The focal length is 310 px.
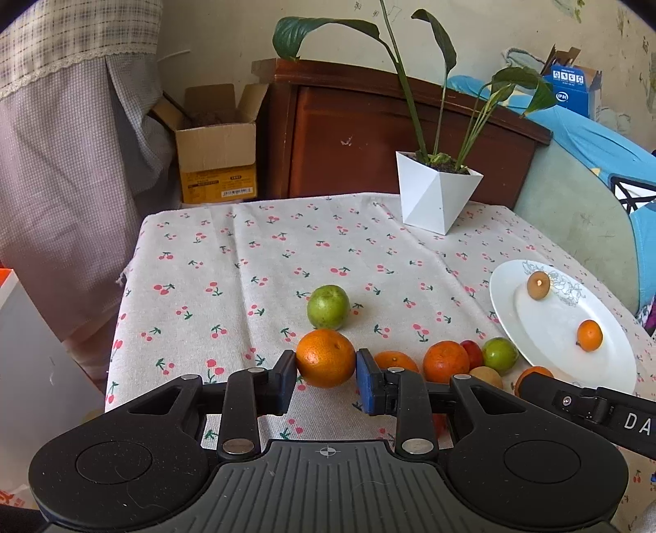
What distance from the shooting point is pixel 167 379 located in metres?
0.159

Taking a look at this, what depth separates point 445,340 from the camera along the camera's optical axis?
222 mm

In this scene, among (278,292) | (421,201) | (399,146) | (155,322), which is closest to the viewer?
(155,322)

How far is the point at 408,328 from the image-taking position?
22.7cm

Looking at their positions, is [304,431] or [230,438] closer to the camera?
[230,438]

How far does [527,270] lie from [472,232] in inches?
4.36

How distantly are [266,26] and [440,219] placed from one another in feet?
1.936

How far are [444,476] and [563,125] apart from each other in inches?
23.67

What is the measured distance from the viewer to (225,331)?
195 mm

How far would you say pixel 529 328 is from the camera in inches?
9.26

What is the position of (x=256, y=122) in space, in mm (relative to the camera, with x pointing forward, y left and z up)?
(440, 119, 262)

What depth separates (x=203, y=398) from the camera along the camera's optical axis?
0.087 meters

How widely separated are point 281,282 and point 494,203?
1.455 feet

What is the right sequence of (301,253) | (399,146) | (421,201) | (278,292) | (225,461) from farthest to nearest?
(399,146), (421,201), (301,253), (278,292), (225,461)

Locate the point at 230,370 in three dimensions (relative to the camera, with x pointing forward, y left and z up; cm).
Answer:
(17.2, 6.0, -5.2)

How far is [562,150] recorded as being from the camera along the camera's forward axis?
392 mm

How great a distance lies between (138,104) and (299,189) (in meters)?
0.253

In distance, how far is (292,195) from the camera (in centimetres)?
38.0

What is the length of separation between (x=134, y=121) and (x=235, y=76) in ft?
1.238

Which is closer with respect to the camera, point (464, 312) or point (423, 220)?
point (464, 312)

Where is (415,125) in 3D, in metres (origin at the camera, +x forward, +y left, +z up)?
(0.314, -0.100, 0.185)

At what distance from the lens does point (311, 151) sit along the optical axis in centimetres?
34.3

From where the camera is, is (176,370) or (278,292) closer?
(176,370)
